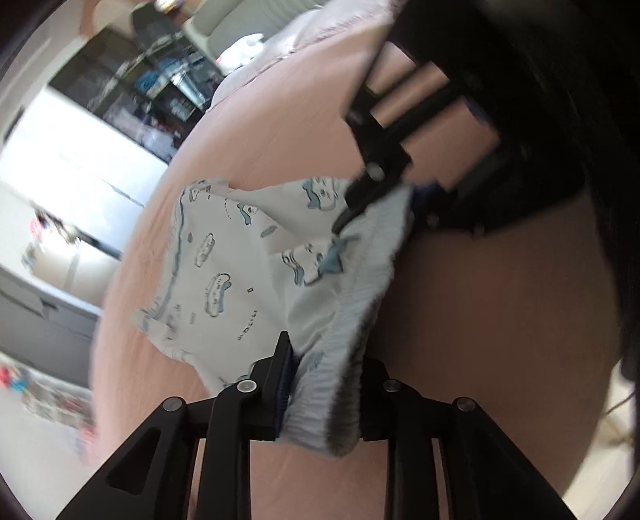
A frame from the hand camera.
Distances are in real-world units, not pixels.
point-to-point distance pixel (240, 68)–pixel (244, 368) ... 1058 mm.
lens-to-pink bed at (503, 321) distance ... 85 mm.
